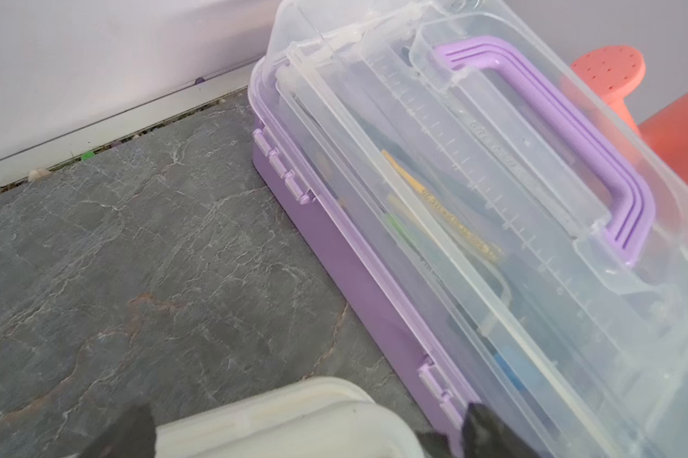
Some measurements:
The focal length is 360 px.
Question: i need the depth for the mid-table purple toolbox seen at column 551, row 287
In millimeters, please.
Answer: ~163 mm.

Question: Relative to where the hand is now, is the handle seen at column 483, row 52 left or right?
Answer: Right.

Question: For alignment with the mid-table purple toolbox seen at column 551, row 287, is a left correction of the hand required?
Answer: No.

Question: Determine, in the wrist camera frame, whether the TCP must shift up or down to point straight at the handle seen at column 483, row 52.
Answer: Up.

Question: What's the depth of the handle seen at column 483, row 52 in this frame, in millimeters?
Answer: ~196 mm.

